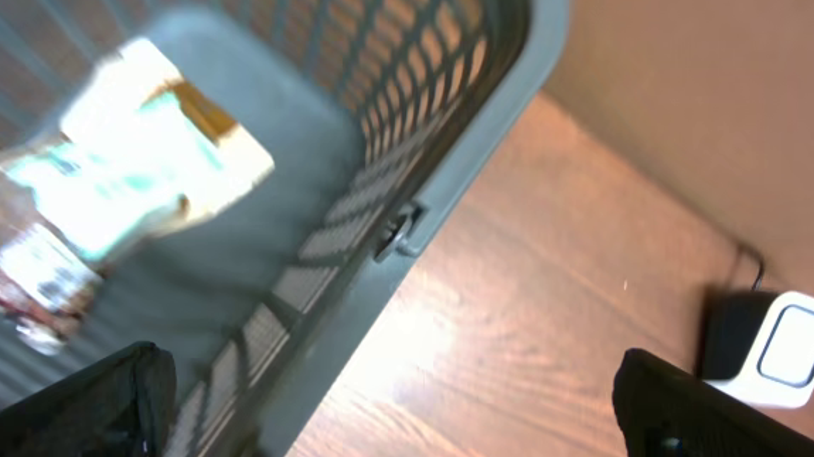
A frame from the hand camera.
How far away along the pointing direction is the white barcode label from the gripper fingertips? 19.9 cm
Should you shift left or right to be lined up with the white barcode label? left
